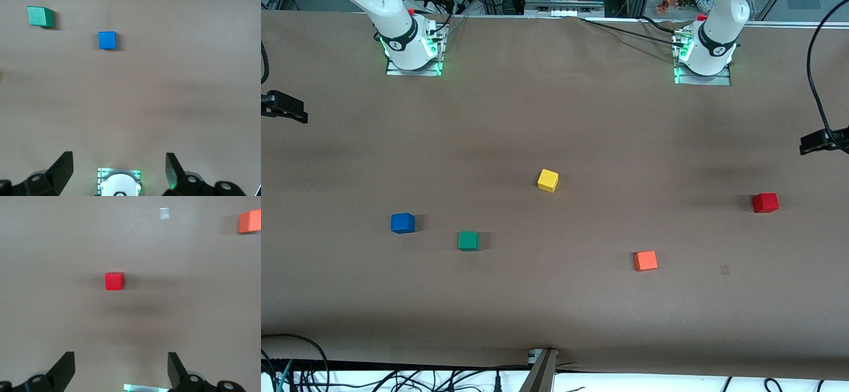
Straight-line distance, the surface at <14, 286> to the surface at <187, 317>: 610mm.
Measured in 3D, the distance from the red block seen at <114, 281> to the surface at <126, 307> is 115mm.
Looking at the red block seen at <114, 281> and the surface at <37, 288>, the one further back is the surface at <37, 288>.
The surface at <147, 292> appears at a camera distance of 521mm.
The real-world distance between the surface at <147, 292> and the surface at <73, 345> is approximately 347mm.
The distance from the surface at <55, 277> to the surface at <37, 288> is 81mm.
